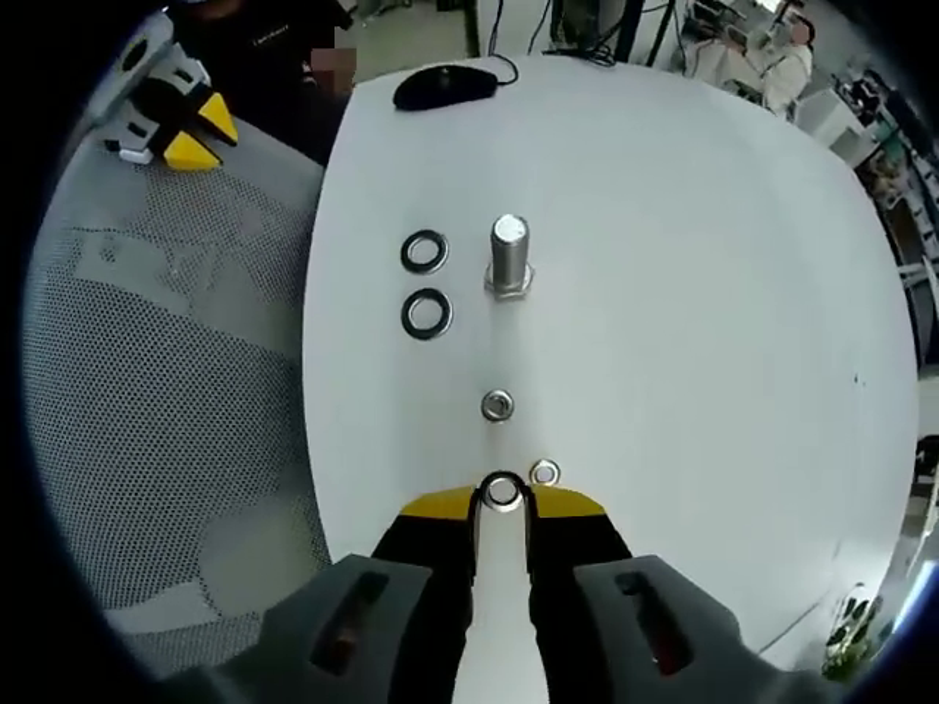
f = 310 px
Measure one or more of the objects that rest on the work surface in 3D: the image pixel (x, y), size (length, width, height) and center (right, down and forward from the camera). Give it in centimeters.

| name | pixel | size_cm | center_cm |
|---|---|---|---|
| silver metal bolt | [509, 275] | [3.0, 2.2, 6.8] | [2.3, -5.0, 17.0] |

